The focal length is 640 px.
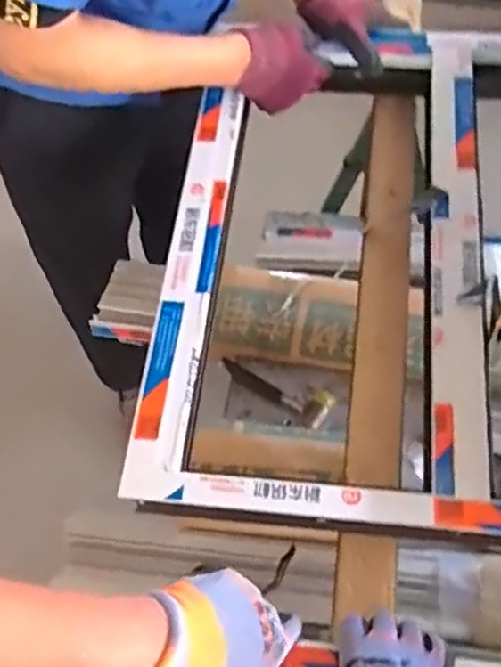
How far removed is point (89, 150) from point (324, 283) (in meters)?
0.41

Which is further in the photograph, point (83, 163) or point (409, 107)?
point (83, 163)

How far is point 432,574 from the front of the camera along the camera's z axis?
73.2 cm

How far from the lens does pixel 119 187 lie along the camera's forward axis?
105.3 centimetres

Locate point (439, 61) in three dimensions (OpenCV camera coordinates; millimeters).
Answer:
(247, -355, 832)

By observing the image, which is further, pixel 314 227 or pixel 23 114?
pixel 314 227

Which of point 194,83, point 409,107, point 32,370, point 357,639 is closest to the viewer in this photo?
point 357,639

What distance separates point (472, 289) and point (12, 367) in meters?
1.55

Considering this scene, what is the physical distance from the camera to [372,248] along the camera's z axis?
0.76 metres

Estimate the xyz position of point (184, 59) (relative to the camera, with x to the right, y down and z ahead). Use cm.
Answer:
(-7.1, -30.1, 71.3)

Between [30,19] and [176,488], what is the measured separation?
0.41 meters

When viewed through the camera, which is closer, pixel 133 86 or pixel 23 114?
pixel 133 86

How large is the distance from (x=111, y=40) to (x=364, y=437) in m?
0.48

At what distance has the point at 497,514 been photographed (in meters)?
0.55

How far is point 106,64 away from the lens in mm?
673

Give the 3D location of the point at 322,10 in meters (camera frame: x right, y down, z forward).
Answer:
(0.094, -0.423, 0.842)

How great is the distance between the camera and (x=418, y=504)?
55.8 centimetres

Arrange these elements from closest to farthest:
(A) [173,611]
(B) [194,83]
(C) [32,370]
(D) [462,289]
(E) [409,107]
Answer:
(A) [173,611] → (D) [462,289] → (B) [194,83] → (E) [409,107] → (C) [32,370]

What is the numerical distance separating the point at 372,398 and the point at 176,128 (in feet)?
1.88

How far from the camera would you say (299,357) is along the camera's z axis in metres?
0.90

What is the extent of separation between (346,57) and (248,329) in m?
0.39

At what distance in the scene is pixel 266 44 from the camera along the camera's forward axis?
2.548ft

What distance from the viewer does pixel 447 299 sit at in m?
0.66
